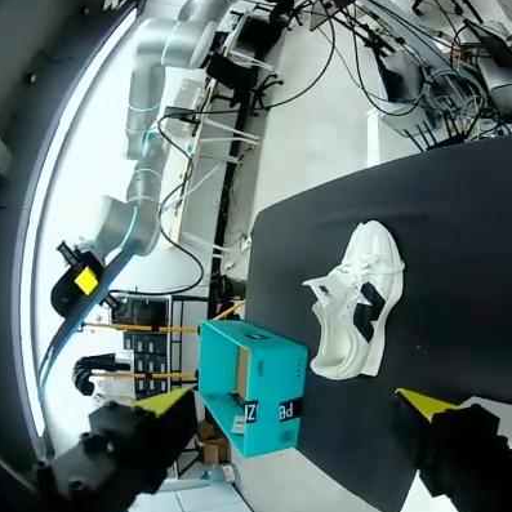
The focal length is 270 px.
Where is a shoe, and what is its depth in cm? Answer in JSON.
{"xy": [357, 294], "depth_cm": 42.8}
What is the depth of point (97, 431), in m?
0.060
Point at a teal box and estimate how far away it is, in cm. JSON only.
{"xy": [252, 369], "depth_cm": 56.9}
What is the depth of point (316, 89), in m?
1.963
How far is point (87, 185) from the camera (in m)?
2.368
